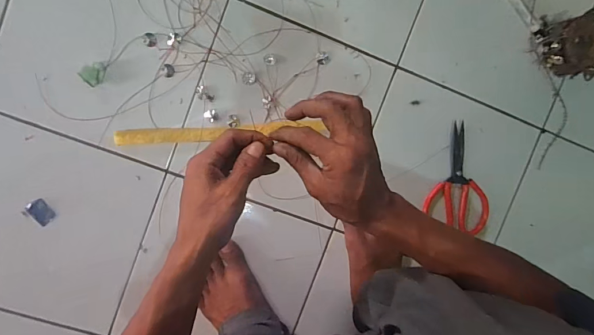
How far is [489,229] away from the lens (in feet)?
2.182

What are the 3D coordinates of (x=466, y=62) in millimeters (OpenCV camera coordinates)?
(291, -181, 624)

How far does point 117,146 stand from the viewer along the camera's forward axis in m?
0.568

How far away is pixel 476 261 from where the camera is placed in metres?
0.350

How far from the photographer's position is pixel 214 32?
1.884 ft

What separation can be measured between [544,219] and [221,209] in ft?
1.994

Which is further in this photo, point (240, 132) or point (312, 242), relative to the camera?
point (312, 242)

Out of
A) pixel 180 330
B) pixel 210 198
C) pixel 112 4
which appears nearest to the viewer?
pixel 210 198

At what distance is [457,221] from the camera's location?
2.103 feet

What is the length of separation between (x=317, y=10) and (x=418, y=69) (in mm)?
197

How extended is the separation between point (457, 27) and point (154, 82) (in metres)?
0.512

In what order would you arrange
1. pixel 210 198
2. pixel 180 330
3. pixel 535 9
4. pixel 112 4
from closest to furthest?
pixel 210 198 → pixel 180 330 → pixel 112 4 → pixel 535 9

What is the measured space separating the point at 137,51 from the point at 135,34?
2.5 centimetres

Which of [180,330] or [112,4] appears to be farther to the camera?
[112,4]

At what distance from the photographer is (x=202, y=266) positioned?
356 millimetres

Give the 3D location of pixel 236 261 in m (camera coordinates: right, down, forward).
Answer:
(-0.099, 0.153, 0.591)

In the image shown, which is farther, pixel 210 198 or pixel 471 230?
pixel 471 230

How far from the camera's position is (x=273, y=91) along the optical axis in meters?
0.593

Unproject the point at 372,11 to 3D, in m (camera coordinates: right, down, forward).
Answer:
(0.125, -0.259, 0.600)

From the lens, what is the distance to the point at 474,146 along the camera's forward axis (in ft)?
2.098

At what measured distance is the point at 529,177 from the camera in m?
0.654

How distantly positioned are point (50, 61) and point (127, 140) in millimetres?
163

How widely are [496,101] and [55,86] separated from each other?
72.9cm
